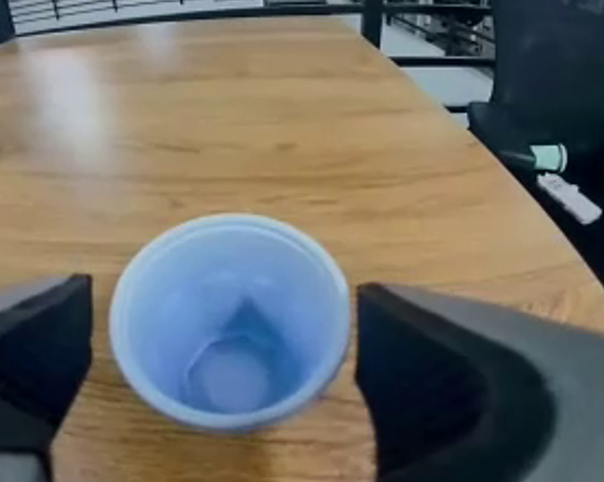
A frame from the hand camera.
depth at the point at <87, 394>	0.145 m
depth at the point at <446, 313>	0.074 m
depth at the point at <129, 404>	0.147 m
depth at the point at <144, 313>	0.096 m
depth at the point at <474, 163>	0.304 m
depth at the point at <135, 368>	0.080 m
